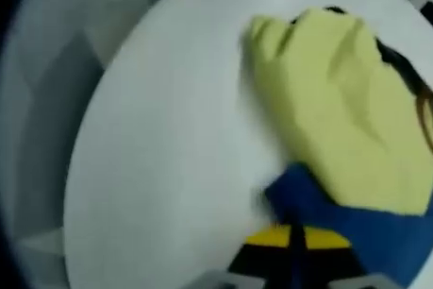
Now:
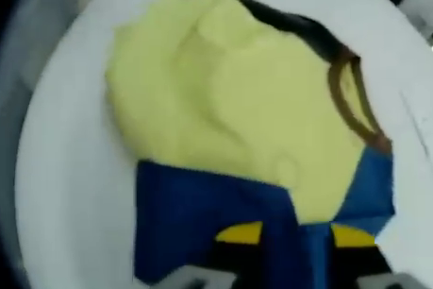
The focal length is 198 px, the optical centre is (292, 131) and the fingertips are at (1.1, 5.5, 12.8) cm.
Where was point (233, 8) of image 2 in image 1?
[368, 35]
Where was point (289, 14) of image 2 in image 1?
[387, 46]
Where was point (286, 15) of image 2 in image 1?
[385, 47]
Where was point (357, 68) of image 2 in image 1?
[432, 103]
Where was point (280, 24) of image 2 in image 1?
[384, 54]
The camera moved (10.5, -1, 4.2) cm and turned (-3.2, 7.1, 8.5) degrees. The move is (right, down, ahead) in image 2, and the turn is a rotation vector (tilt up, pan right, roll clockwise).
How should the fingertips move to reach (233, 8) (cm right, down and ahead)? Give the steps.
In image 1: (368, 35)
Lens distortion: too large to triangulate
Estimated depth ~ 15.7 cm
Right of the camera ~ -5.7 cm
Down from the camera ~ -11.8 cm
From the fingertips = (right, down, depth) - fingertips = (-5.7, -11.8, 15.7) - (1.1, 5.5, 12.8) = (-6.8, -17.3, 2.9) cm
Between the fingers? no
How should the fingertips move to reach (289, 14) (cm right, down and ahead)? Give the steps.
In image 1: (387, 46)
Lens distortion: too large to triangulate
Estimated depth ~ 25.0 cm
Right of the camera ~ -0.5 cm
Down from the camera ~ -16.9 cm
From the fingertips = (right, down, depth) - fingertips = (-0.5, -16.9, 25.0) - (1.1, 5.5, 12.8) = (-1.6, -22.4, 12.2) cm
Between the fingers? no
